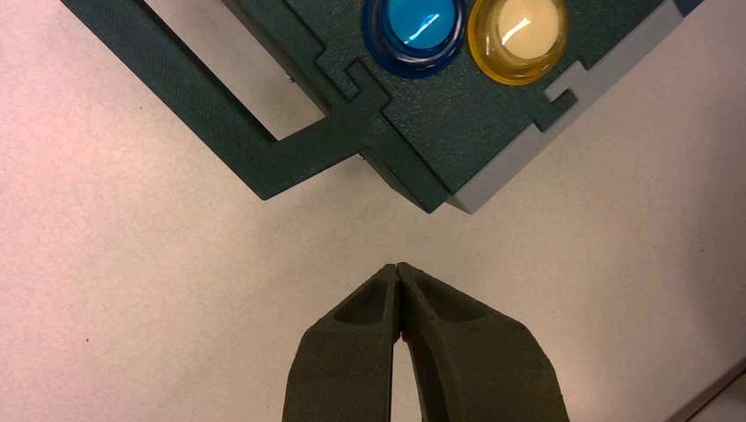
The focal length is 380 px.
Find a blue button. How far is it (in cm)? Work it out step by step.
Pixel: (420, 18)
Opposite edges: (391, 25), (454, 25)
Span in the image = 454 − 391 = 63 px
Real span ≈ 1.9 cm
Distance from the camera = focal length × real span ÷ span in the image = 380 × 1.9 ÷ 63 = 11.5 cm
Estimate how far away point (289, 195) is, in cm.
21.0
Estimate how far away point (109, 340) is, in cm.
21.2
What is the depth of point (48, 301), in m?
0.204
